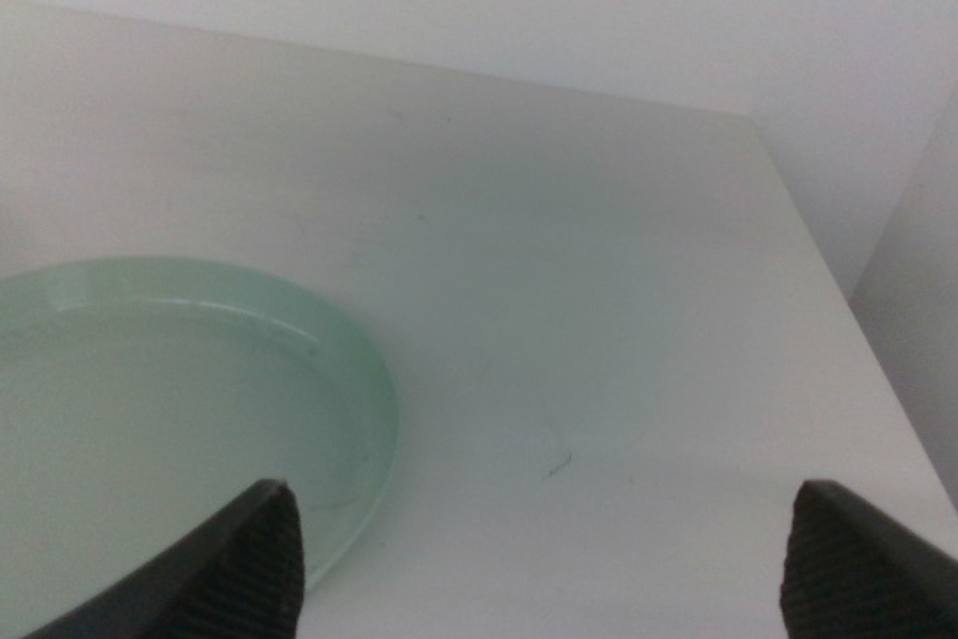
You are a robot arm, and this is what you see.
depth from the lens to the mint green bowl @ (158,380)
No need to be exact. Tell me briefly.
Roughly 31 cm from the viewpoint.
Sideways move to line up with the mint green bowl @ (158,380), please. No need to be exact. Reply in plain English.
14 cm left to line up with the mint green bowl @ (158,380).
